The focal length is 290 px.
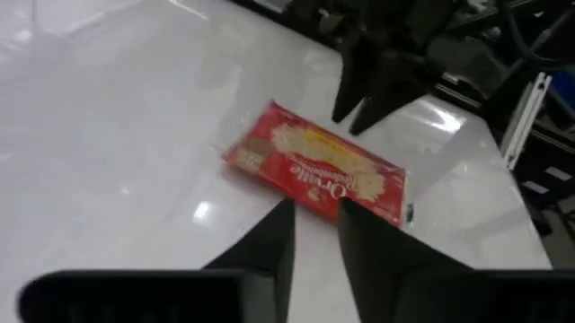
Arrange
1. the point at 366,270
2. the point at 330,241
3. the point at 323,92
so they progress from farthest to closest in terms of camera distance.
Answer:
the point at 323,92 > the point at 330,241 > the point at 366,270

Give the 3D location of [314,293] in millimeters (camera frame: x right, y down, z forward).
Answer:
(17, 89, 199)

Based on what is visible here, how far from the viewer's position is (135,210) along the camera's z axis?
193 mm

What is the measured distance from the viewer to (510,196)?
36.6cm

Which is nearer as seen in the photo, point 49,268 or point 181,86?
point 49,268

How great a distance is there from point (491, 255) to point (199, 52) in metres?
0.377

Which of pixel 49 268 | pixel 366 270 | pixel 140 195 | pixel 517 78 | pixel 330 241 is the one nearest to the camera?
pixel 366 270

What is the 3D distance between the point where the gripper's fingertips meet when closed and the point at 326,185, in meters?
0.139

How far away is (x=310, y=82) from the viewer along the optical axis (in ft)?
1.239

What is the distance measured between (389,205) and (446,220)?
0.084 meters

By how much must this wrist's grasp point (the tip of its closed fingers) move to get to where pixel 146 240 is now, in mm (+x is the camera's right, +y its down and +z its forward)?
(-101, 29, 74)

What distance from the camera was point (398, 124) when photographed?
1.270ft

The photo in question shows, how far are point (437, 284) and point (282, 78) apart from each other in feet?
1.117

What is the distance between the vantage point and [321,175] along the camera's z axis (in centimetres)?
25.2

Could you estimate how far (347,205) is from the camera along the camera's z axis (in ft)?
0.318

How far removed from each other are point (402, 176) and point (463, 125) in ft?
0.785

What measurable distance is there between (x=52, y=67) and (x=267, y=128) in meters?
0.190

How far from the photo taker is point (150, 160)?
22.2 cm

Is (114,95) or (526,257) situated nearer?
(114,95)

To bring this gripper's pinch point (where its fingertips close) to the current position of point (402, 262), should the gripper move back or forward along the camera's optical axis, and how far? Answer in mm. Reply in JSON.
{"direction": "back", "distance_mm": 49}

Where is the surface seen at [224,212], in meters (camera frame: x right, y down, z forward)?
(-0.049, 0.035, 0.215)

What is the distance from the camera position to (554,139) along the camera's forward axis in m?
0.509

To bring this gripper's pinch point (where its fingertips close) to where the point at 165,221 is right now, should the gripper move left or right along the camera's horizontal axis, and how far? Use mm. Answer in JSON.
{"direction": "left", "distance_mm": 94}

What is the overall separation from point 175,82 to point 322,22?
28.0 centimetres

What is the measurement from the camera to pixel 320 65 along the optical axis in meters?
0.418

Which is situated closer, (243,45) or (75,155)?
(75,155)

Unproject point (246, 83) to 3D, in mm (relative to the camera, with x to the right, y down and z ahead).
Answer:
(-49, -91, 328)
